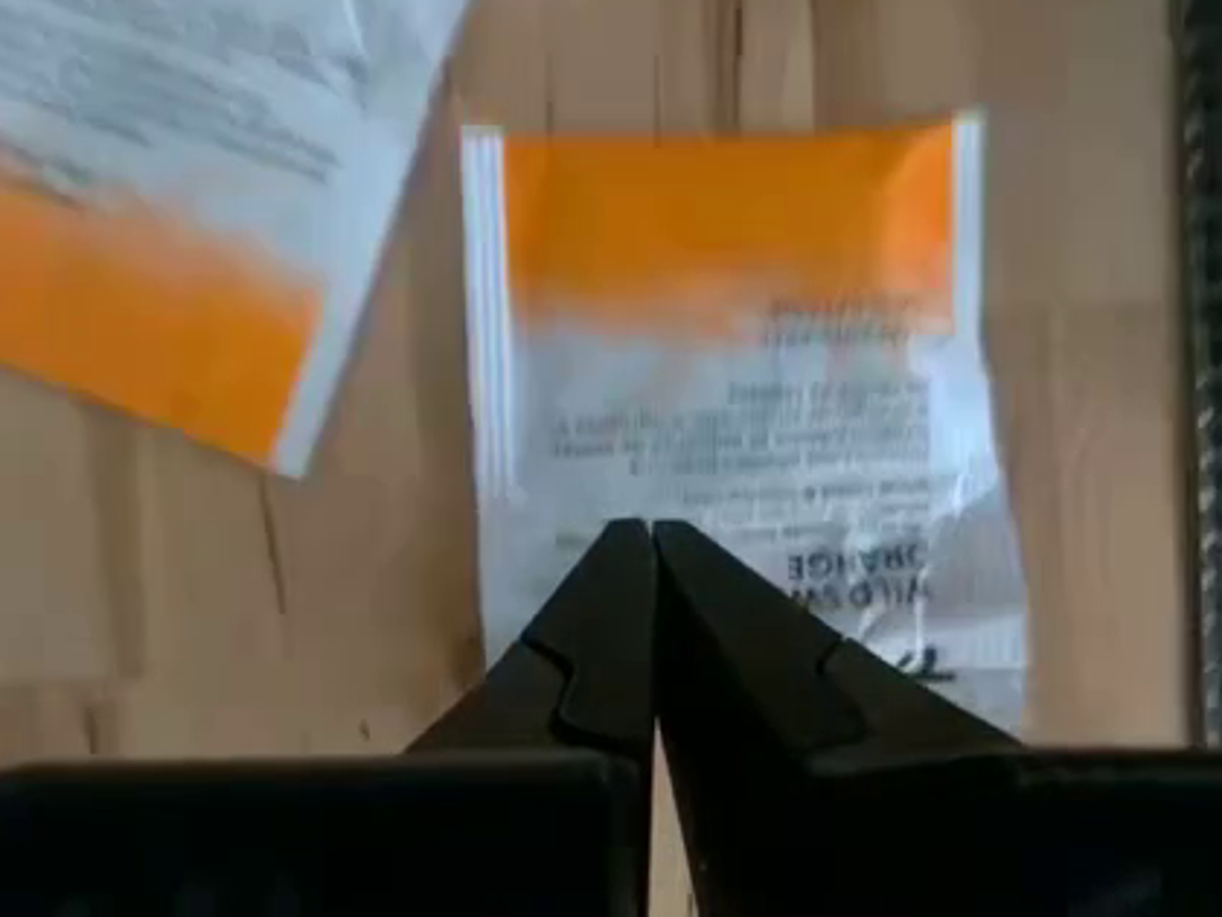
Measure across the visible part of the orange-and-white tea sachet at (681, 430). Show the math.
Real size: about 6.5 cm
Opposite edges: (475, 437), (993, 421)
Size in pixels = sqrt((993 - 475)^2 + (437 - 421)^2) = 518 px
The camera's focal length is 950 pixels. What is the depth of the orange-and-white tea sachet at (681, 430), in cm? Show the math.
Depth = focal length * real size / size in pixels = 950 * 6.5 / 518 = 11.9 cm
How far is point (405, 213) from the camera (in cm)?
11.9
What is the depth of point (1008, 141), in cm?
12.0
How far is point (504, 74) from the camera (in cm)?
11.9
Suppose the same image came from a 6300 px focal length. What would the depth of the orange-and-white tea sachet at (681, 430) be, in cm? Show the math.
Depth = focal length * real size / size in pixels = 6300 * 6.5 / 518 = 79.1 cm
